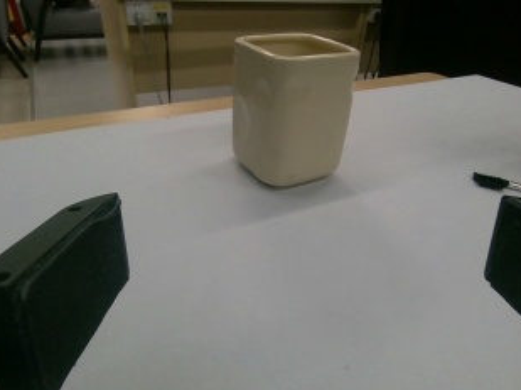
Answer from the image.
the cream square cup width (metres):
0.10
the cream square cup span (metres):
0.13
